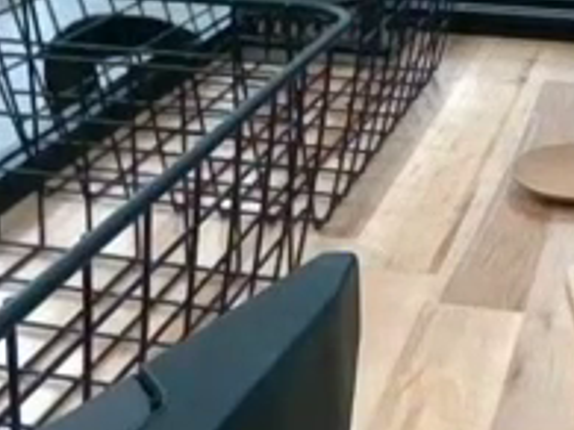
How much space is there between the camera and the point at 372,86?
63.2 centimetres

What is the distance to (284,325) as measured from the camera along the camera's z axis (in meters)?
0.089

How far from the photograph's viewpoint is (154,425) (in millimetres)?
72

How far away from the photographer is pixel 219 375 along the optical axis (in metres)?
0.079

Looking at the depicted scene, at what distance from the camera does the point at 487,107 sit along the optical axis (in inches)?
24.36

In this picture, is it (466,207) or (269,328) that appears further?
(466,207)

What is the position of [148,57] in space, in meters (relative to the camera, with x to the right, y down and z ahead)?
(-0.088, -0.105, 0.657)

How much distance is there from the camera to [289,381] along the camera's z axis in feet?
0.266

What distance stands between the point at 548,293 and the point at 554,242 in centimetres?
4.7

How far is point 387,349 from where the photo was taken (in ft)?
1.300

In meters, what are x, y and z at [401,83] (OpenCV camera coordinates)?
(0.078, -0.088, 0.638)

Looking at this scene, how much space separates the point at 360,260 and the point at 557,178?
0.423 feet

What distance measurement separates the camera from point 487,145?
56.5cm

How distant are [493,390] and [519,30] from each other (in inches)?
17.88

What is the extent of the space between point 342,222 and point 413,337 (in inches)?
4.34

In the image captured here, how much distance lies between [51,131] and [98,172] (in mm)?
48

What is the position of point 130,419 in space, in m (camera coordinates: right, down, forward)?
(-0.011, 0.015, 0.073)

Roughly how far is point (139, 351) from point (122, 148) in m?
0.215

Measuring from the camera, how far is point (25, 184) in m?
0.549

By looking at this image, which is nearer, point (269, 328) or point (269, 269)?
point (269, 328)
